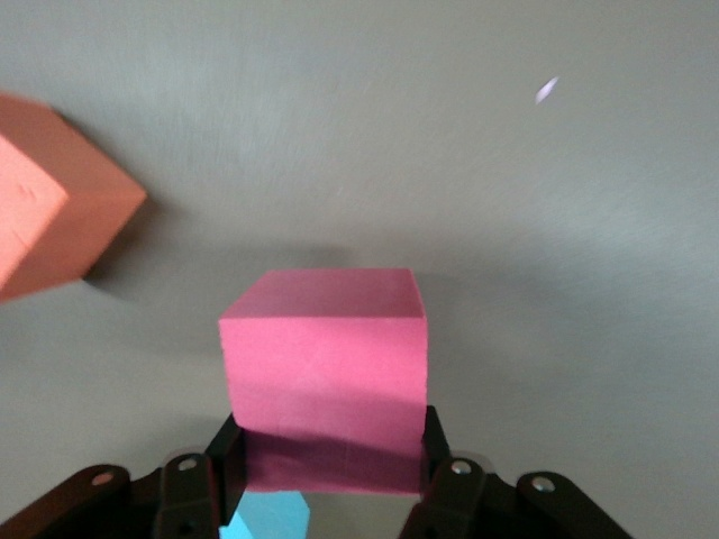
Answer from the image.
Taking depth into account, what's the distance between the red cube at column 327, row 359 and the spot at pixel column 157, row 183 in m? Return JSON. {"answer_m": 0.15}
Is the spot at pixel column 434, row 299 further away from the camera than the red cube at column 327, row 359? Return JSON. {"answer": true}
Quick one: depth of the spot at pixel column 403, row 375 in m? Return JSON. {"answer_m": 0.13}
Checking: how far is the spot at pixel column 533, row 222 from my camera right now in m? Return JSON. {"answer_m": 0.22}
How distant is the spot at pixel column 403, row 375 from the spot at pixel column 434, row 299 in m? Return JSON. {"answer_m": 0.10}
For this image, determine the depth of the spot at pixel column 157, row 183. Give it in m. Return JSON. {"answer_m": 0.22}
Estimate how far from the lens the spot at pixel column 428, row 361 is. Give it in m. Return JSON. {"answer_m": 0.23}
